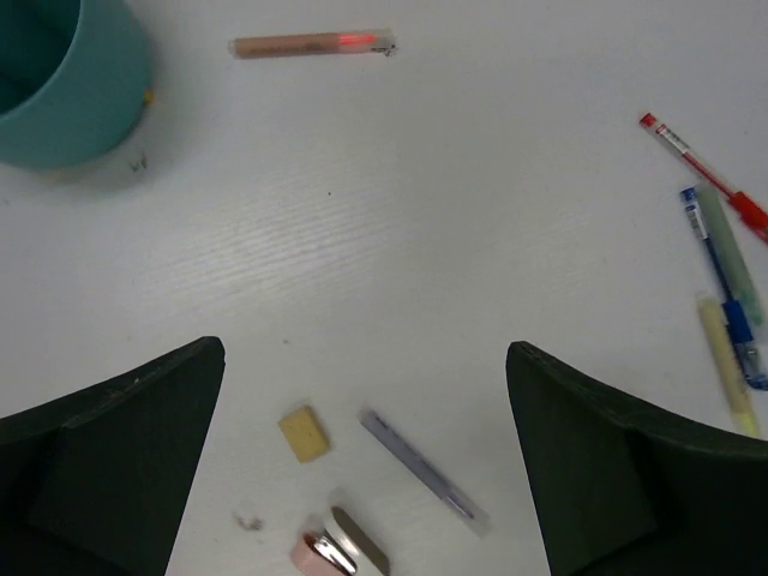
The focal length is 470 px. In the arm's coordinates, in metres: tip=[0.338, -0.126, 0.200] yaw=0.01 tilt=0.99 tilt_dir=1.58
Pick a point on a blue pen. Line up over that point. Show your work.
Blue pen: at (742, 341)
Where the gripper would land: (369, 347)
Gap right in the image ≈ 0.256 m
Gap up in the image ≈ 0.005 m
Image right, in the arm's axes = (cos(yaw), sin(yaw)) = (cos(0.01), sin(0.01)) = (1.000, 0.010)
Image up, in the arm's axes = (-sin(yaw), cos(yaw)) = (-0.010, 1.000)
Move = gap right × image right + gap up × image up = 0.256 × (1.000, 0.010) + 0.005 × (-0.010, 1.000) = (0.256, 0.008) m
New position = tip + move = (0.338, -0.126) + (0.256, 0.008) = (0.594, -0.118) m
Length of the move = √(0.256² + 0.008²) = 0.256 m
Lined up before moving (within 0.02 m)? 0.256 ≥ 0.02, so no
